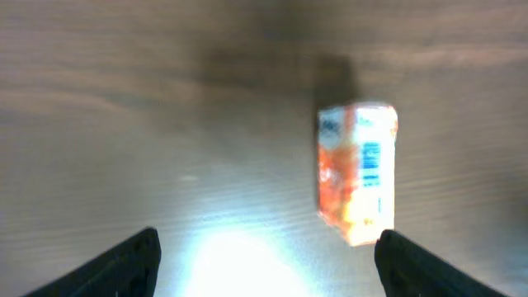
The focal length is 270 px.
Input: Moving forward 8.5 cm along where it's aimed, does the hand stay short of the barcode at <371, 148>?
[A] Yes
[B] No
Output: B
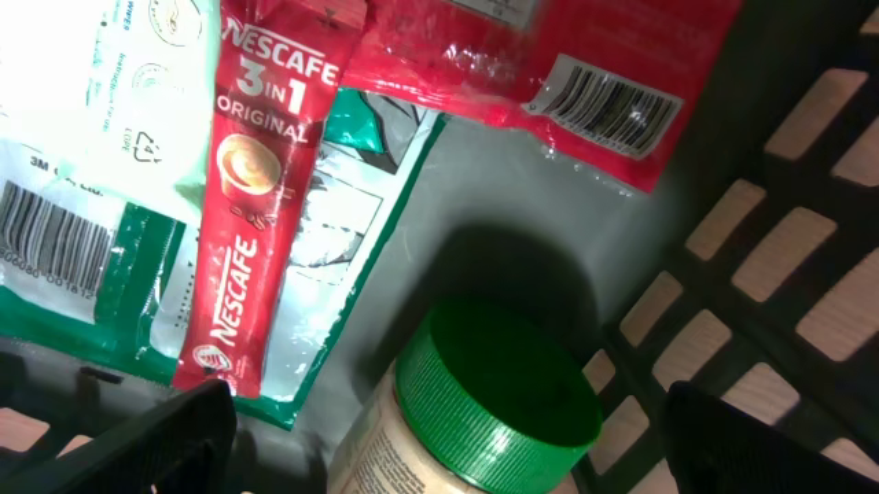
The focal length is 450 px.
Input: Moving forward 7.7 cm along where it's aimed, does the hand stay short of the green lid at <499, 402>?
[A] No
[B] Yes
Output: A
